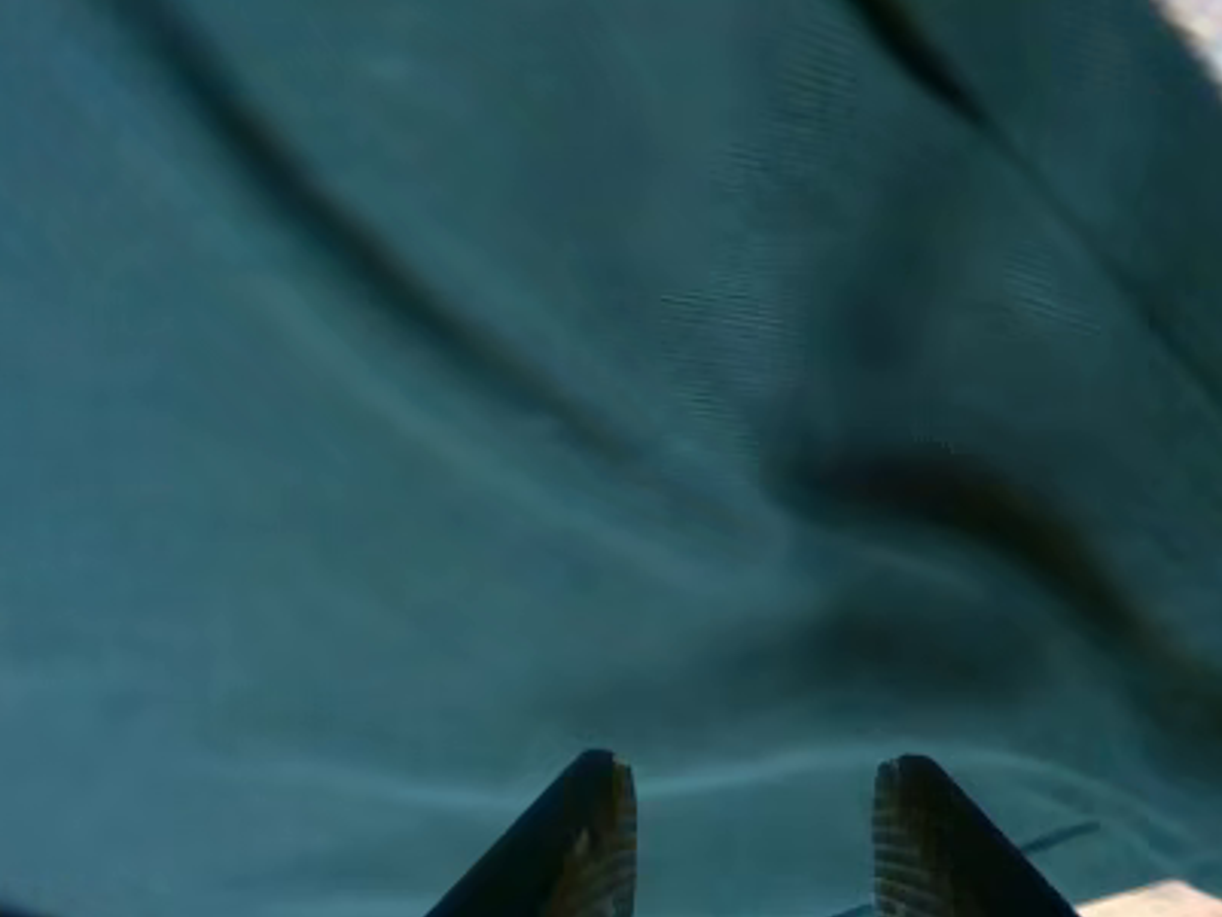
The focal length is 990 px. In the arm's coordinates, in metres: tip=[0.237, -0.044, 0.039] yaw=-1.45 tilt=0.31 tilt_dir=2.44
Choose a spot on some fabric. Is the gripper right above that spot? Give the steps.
Fabric: at (547, 327)
Spot straight below the gripper: (835, 495)
Error right in the image ≈ -0.039 m
Error up in the image ≈ 0.021 m
Image right, in the arm's axes = (cos(yaw), sin(yaw)) = (cos(-1.45), sin(-1.45)) = (0.121, -0.993)
Image up, in the arm's axes = (-sin(yaw), cos(yaw)) = (0.993, 0.121)
Move = error right · image right + error up · image up = -0.039 · (0.121, -0.993) + 0.021 · (0.993, 0.121) = (0.016, 0.041) m
Target = tip + move = (0.237, -0.044) + (0.016, 0.041) = (0.253, -0.003) m
Distance to move = √(0.016² + 0.041²) = 0.044 m
Lined up (within 0.02 m)? 0.044 ≥ 0.02, so no
